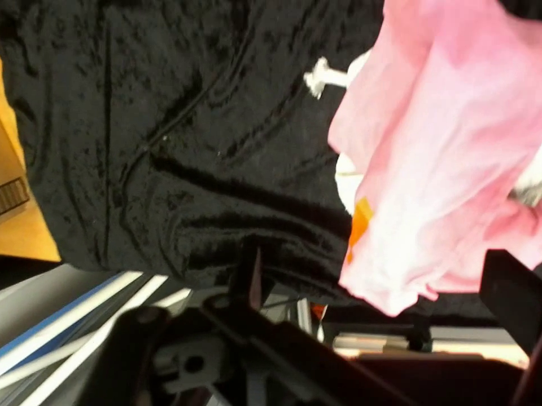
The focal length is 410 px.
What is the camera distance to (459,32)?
0.879 feet

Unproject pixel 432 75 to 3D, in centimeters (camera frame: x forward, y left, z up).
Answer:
(26.8, -10.7, 8.4)

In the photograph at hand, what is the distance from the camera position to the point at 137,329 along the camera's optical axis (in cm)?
10.3

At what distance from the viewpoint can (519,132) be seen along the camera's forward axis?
28.8 centimetres

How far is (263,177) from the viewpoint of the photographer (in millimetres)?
501

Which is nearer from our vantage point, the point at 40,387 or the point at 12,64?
the point at 12,64

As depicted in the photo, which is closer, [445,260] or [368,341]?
[445,260]

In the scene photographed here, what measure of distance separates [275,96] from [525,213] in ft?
0.890

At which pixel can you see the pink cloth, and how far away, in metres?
[450, 130], 0.276 metres

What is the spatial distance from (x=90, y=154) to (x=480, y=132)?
19.62 inches

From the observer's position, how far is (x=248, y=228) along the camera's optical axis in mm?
530

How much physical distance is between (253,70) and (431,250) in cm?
26.8

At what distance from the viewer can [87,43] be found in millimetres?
513

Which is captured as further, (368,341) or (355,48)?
(368,341)

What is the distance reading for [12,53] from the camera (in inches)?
21.82

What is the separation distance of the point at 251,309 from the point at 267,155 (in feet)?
1.269

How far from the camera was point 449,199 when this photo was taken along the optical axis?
0.988ft

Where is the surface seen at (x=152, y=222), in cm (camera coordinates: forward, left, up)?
(59.9, 16.8, -2.8)
